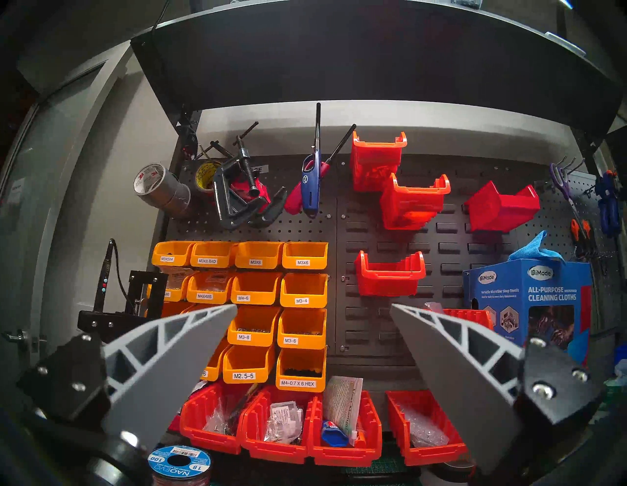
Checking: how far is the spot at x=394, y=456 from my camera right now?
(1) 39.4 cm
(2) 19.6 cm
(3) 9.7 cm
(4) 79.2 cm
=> (1)
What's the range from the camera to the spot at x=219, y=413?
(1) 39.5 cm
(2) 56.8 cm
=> (1)
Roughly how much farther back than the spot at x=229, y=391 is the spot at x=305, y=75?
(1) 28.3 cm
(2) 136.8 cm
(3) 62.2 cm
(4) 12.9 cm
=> (4)
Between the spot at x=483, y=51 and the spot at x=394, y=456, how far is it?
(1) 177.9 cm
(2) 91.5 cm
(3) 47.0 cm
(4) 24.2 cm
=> (2)
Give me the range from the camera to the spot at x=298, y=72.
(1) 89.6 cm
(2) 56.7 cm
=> (2)
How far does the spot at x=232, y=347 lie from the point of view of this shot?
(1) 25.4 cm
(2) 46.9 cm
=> (2)
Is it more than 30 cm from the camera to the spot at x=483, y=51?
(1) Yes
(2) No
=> (1)
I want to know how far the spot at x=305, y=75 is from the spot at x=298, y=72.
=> 2.0 cm.
